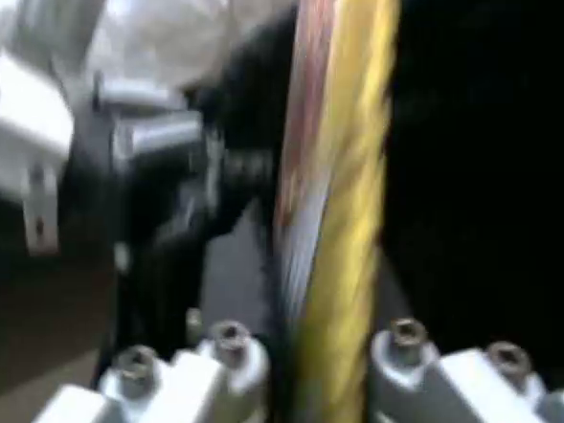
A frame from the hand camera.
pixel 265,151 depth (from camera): 23 cm
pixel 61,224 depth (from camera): 19 cm
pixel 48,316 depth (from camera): 71 cm
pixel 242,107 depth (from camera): 22 cm
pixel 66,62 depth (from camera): 19 cm
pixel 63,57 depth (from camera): 18 cm
